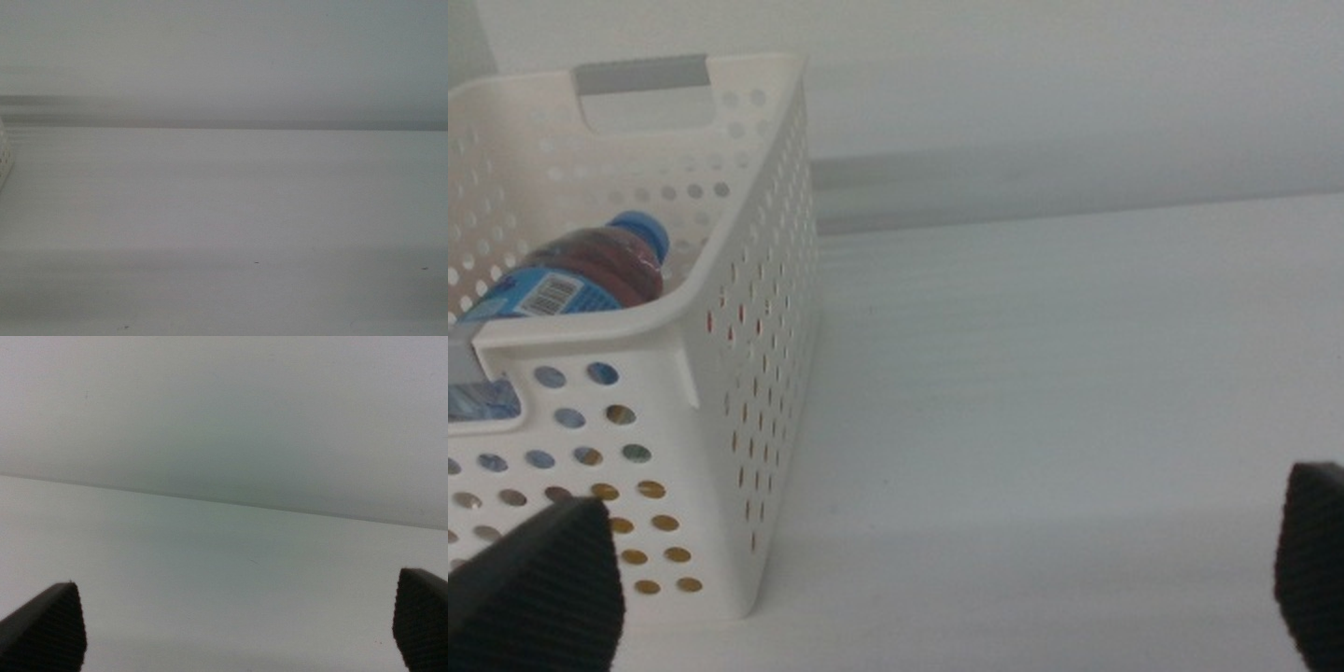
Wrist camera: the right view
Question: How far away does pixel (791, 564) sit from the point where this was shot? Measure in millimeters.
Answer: 348

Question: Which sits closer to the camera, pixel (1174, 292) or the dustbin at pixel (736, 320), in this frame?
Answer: dustbin at pixel (736, 320)

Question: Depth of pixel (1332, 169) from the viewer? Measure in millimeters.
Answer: 596

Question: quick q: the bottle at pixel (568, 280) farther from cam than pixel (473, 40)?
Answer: Nope.

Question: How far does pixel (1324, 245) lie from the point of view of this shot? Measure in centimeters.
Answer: 50.6

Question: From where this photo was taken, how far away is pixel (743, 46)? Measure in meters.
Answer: 0.557

